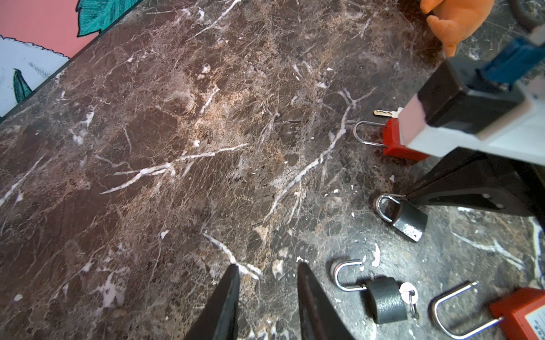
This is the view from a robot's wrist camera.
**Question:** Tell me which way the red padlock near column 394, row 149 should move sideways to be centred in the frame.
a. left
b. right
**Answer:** a

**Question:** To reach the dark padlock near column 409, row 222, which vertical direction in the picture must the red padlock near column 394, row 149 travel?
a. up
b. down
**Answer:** b

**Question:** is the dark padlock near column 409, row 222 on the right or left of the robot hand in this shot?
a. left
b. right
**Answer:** b

